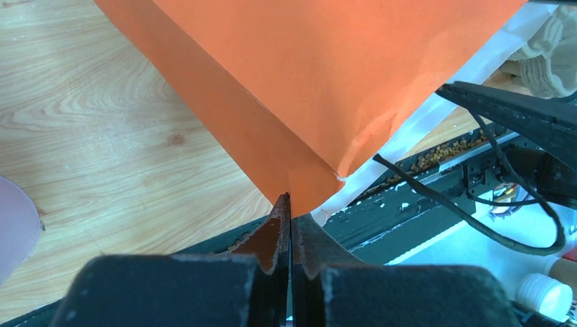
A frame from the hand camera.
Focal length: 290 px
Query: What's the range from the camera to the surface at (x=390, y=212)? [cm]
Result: 43.6
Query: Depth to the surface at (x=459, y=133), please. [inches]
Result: 18.1
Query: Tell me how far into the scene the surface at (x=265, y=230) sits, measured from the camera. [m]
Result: 0.096
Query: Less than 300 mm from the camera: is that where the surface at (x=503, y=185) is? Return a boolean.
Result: false
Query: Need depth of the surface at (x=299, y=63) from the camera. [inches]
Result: 3.4
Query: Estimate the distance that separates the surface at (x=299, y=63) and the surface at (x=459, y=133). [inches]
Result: 18.0
